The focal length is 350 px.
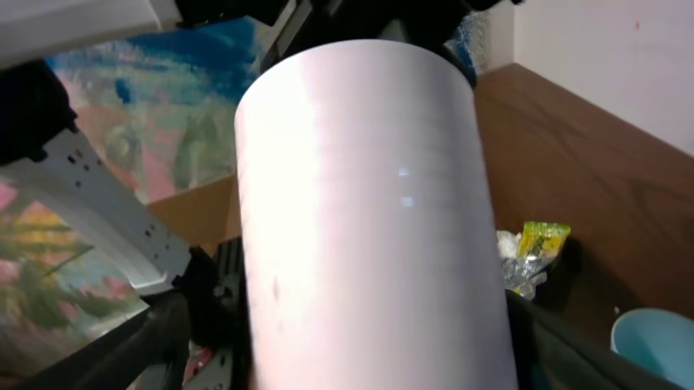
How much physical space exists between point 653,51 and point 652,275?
0.360 meters

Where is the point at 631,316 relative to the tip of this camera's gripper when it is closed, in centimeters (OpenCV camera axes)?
(25.8, 7.6, 21.7)

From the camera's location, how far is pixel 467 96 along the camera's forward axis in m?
0.092

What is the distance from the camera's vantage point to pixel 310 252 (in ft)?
0.220

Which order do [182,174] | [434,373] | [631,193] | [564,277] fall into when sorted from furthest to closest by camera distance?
1. [182,174]
2. [631,193]
3. [564,277]
4. [434,373]

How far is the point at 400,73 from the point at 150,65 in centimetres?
95.6

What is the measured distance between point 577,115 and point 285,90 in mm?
784

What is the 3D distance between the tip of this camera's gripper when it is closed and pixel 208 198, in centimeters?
101.8

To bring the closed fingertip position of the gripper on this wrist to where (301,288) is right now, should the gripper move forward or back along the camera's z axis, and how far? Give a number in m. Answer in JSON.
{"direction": "back", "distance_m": 0.027}

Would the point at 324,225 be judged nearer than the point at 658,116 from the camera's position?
Yes

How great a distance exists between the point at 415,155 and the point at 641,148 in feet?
2.279

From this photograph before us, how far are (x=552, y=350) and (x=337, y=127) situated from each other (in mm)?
59

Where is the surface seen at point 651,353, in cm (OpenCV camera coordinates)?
(27.8, 14.5, 31.5)

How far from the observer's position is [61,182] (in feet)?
1.047

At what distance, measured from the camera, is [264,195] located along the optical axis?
7.6cm

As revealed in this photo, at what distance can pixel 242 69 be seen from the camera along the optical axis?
35.19 inches

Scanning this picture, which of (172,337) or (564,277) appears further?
(564,277)

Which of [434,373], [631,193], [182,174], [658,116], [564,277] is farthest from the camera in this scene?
[182,174]

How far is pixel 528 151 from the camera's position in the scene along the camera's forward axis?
64.9 cm

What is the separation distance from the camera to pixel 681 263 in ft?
1.373

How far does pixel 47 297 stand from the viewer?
121.6 cm

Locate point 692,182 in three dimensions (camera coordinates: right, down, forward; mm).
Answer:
(497, -15, 498)

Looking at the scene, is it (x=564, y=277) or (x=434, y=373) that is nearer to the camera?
(x=434, y=373)

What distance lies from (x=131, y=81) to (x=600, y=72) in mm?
1032

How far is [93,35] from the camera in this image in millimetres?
228

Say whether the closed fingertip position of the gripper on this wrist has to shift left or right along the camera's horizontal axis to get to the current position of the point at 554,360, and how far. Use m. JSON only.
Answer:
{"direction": "right", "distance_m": 0.039}

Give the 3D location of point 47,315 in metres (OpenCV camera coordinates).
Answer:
(-1.075, 0.445, 1.264)
